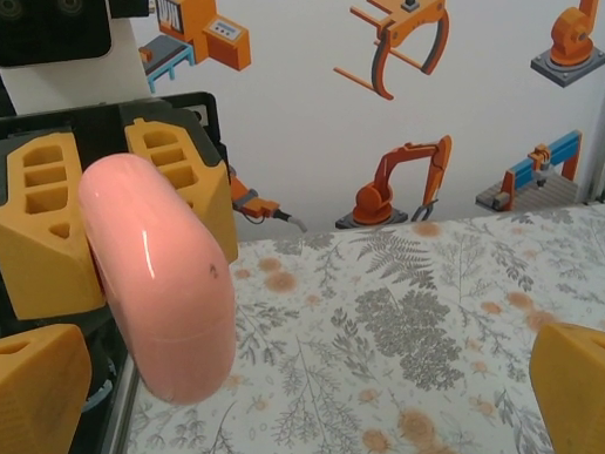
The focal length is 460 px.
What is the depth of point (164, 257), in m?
0.087
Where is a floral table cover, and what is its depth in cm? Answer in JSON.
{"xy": [385, 338], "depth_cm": 49.4}
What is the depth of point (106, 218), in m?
0.101
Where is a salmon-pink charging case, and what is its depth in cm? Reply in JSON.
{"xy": [161, 265], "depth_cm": 8.6}
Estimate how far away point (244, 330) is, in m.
0.513
